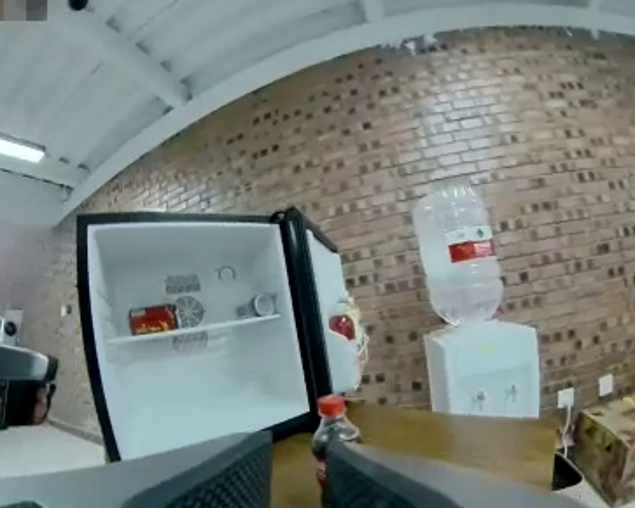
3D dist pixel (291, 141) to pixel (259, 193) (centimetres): 35.9
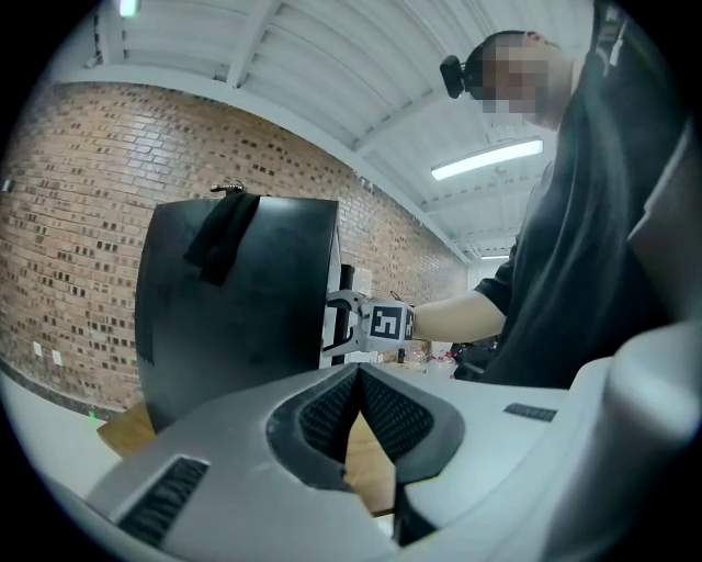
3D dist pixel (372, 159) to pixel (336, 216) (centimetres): 232.0
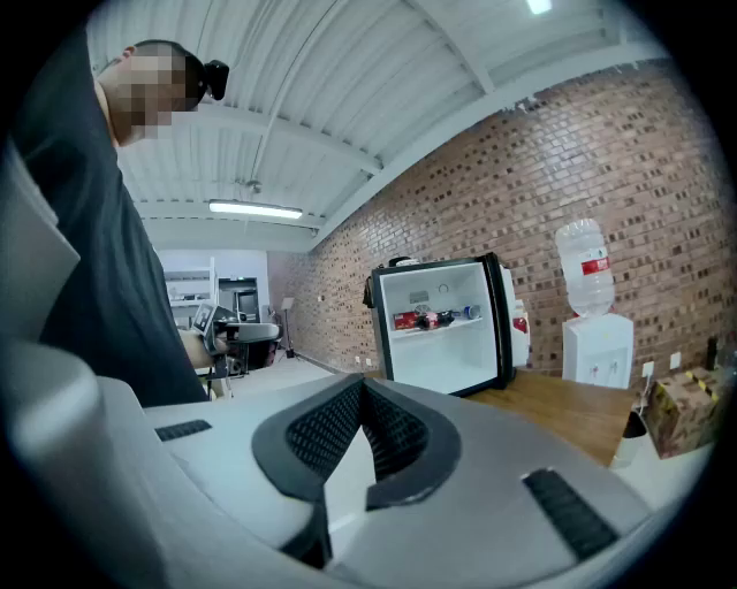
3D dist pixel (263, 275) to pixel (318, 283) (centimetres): 276.4
